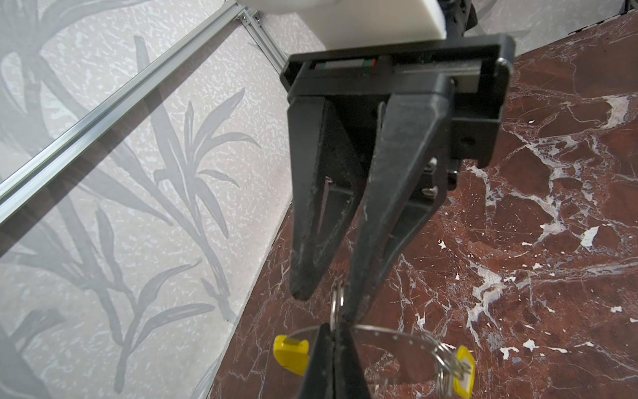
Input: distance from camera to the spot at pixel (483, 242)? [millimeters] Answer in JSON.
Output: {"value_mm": 335}
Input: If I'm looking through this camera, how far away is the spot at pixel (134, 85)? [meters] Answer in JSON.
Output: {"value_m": 0.459}
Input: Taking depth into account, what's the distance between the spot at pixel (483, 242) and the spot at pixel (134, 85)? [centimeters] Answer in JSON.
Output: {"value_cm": 60.4}
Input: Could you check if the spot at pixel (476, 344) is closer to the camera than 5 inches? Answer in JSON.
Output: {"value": false}
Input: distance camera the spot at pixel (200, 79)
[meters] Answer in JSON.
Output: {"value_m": 0.595}
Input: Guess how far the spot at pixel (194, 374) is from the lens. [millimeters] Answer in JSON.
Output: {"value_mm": 511}
